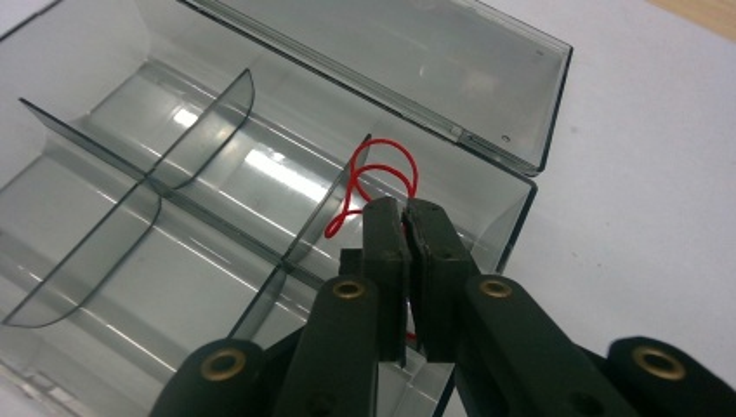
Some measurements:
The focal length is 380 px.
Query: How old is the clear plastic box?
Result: Can't tell from the photo.
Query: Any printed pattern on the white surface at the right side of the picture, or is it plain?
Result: It looks plain, with no printed pattern.
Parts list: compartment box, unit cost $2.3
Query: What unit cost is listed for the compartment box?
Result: The listed unit cost is $2.3.
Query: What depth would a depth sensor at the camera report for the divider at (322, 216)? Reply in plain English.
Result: The divider at (322, 216) sits about 6.1 inches away.
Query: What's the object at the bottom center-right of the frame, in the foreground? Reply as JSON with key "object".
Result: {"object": "black robotic gripper"}
